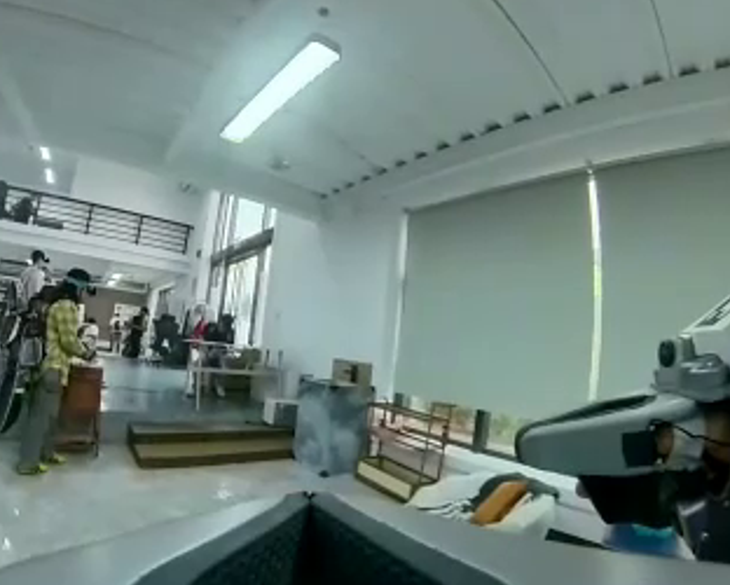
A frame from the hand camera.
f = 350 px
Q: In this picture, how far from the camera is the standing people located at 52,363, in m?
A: 1.74 m
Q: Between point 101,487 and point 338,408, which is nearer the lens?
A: point 101,487
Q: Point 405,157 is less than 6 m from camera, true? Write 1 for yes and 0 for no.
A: 1
